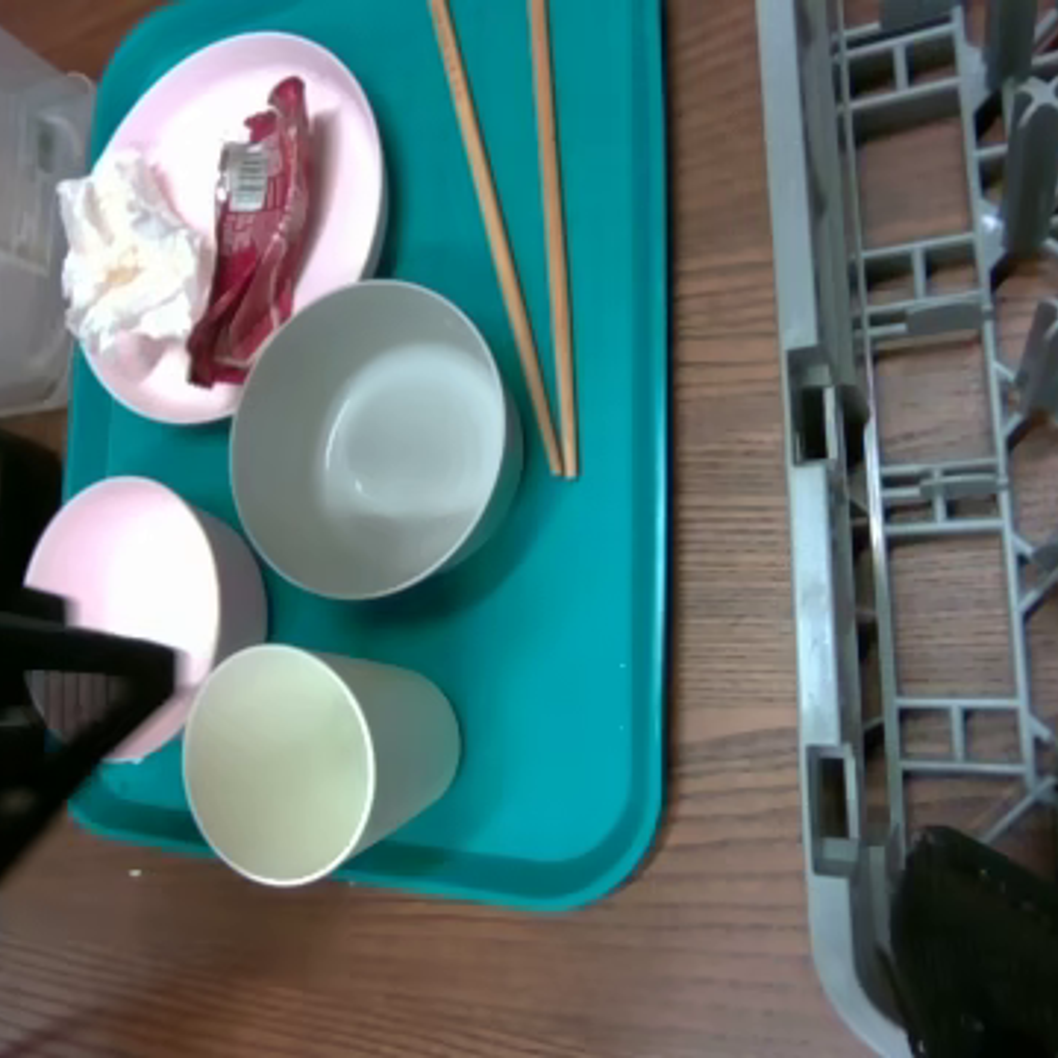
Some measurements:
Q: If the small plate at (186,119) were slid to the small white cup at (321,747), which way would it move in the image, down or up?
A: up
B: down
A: B
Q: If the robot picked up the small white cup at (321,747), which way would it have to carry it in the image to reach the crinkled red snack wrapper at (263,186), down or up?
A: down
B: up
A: B
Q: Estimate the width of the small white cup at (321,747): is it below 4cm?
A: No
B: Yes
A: A
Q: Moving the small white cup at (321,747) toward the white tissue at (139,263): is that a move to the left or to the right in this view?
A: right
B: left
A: B
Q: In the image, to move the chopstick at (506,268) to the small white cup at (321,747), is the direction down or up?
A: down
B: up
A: A
